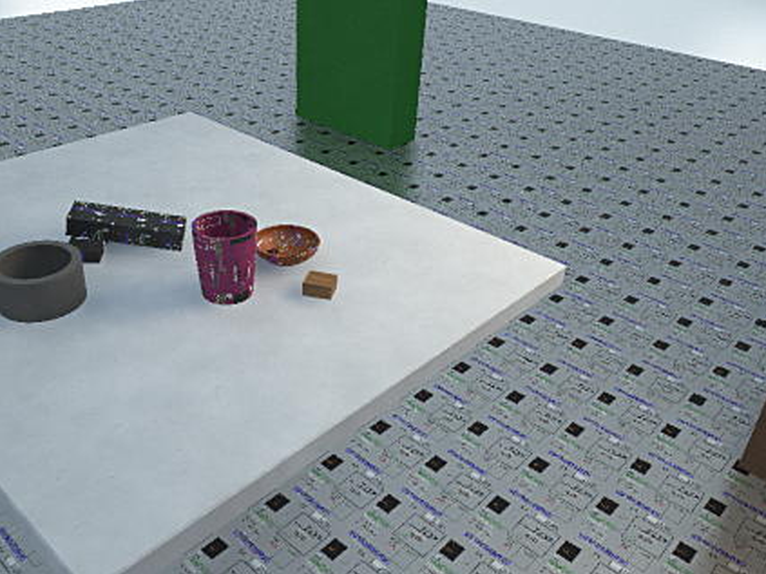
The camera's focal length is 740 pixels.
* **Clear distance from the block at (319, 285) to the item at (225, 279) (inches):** 2.2 in
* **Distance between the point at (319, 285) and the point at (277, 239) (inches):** 5.2 in
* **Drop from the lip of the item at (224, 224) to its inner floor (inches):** 3.3 in
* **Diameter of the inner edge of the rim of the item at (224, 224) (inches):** 2.5 in
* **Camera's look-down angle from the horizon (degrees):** 32 deg
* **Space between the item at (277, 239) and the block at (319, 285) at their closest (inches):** 1.0 in
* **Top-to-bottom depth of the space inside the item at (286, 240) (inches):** 0.8 in
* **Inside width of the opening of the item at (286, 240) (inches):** 3.1 in
